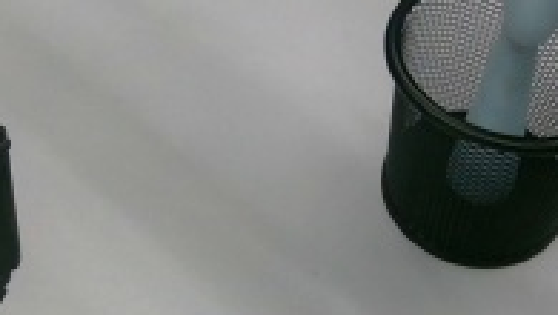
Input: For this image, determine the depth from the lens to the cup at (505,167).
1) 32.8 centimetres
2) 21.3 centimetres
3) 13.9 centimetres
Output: 2) 21.3 centimetres
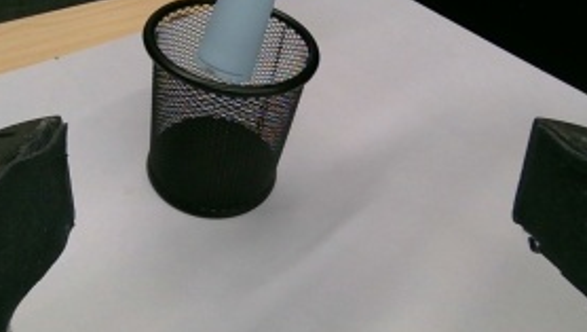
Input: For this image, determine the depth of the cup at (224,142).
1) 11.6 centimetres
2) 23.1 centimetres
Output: 2) 23.1 centimetres
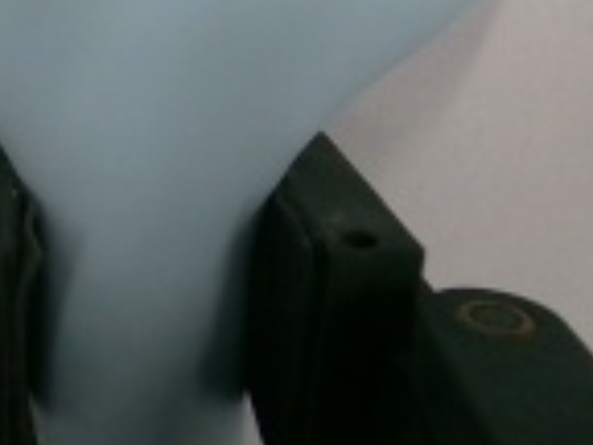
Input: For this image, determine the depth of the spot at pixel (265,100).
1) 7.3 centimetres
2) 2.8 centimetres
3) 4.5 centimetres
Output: 1) 7.3 centimetres
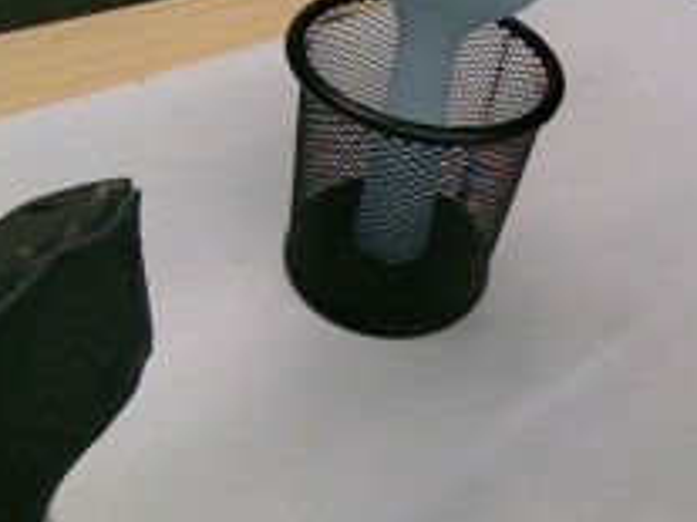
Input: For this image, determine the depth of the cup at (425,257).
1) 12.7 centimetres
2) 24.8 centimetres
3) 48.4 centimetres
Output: 2) 24.8 centimetres
